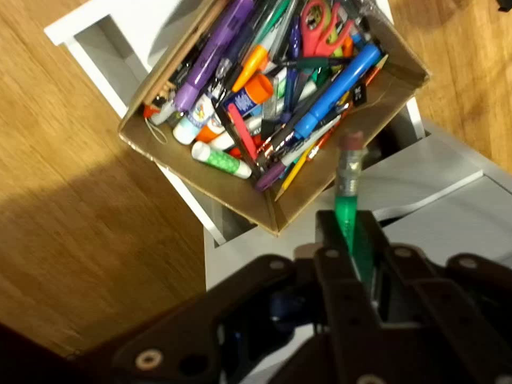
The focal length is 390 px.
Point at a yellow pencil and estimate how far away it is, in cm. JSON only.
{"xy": [304, 156], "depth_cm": 45.9}
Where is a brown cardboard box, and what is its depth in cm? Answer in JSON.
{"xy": [403, 76], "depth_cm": 40.6}
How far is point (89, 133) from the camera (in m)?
0.899
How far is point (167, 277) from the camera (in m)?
1.157
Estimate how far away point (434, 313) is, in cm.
9.1
